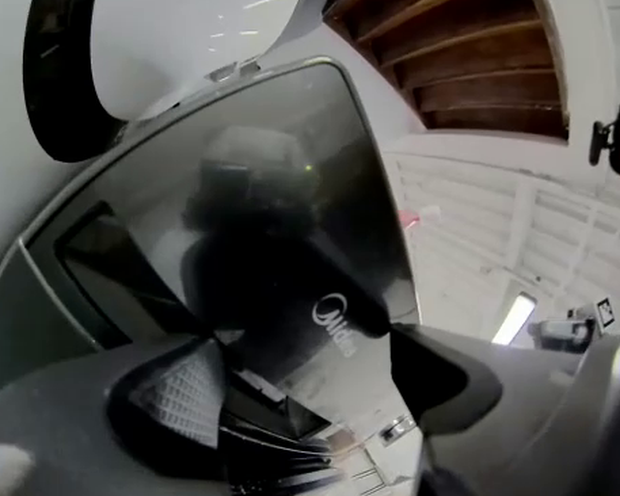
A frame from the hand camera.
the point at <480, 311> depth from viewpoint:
2.3 m
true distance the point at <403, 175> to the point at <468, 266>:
1.4 m
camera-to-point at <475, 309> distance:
2.4 m
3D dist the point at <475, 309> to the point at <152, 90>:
3.5 m
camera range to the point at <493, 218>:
1.6 m
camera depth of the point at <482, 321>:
2.3 m
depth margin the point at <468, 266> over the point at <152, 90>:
2.0 m
